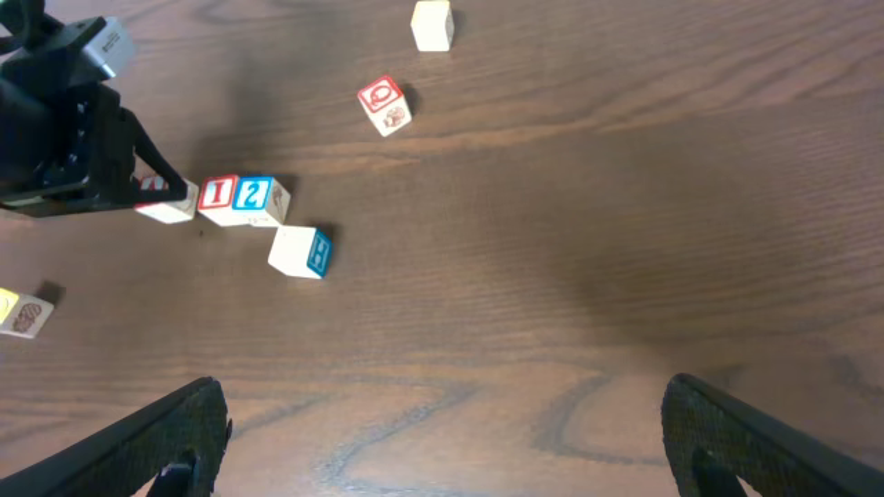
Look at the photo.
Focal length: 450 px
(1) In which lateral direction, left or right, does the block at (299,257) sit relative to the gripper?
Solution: Left
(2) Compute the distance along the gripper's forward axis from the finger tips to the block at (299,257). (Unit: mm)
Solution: Approx. 212 mm
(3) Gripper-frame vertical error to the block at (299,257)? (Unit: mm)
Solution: Down by 67 mm
